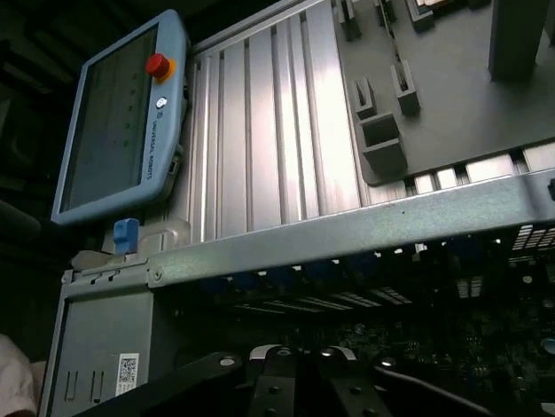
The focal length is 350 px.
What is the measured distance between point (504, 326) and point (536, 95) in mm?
182

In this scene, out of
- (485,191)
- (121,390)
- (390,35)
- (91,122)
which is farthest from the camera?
(91,122)

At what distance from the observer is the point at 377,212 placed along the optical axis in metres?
0.127

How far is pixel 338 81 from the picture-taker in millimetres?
372

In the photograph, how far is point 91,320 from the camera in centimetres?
18.5

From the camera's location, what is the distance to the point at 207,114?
17.83 inches

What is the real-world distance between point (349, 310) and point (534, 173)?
18.7 centimetres

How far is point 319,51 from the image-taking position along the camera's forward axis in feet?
1.314

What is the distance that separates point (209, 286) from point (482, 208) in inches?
5.32

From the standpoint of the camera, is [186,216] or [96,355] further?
[186,216]

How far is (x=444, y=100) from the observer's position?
0.306 m

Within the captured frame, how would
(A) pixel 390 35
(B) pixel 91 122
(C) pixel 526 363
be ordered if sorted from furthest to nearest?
(B) pixel 91 122
(A) pixel 390 35
(C) pixel 526 363

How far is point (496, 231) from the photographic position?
11.0 cm

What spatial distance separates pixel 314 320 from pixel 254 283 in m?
0.121

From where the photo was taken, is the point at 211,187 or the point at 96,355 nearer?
the point at 96,355

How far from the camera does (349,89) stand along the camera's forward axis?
0.358 meters

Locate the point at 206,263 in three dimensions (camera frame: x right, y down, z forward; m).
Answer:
(-0.032, 0.025, 0.157)

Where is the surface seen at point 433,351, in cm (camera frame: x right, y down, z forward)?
(10.7, 9.8, 23.5)

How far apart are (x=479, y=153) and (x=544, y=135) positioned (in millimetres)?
45

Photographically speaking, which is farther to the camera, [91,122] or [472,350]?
[91,122]

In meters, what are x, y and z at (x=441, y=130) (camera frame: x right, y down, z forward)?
(0.141, -0.066, 0.298)

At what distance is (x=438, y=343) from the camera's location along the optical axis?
236mm

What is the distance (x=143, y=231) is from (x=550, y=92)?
0.320m
